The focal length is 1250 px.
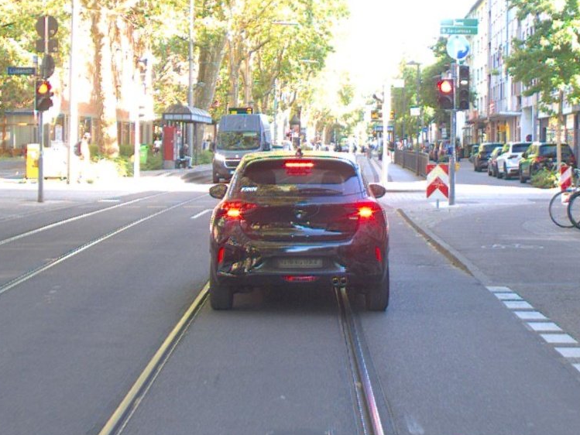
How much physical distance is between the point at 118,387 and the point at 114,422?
2.96 ft

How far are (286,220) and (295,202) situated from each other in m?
0.17

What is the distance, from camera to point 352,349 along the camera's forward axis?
31.4 feet

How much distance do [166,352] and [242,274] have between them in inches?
70.9

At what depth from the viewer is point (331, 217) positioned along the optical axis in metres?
11.1

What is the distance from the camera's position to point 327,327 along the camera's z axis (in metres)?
10.6

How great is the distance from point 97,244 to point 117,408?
11.9m

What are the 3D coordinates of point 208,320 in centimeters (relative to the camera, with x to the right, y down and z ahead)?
(-72, 87, 1127)

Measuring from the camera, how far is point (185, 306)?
12.0 m

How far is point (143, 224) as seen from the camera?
24113 mm

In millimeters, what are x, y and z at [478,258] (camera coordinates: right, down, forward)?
(2489, 526, 16452)

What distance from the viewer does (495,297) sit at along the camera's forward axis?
12.8 m

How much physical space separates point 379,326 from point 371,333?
27 centimetres

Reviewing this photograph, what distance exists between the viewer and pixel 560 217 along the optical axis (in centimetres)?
2545

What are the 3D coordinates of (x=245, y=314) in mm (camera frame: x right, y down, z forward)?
(-395, 834, 11421)

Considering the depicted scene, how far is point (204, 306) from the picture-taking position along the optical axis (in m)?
12.3

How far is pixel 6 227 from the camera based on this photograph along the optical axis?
23.4 m

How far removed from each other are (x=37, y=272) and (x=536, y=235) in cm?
844
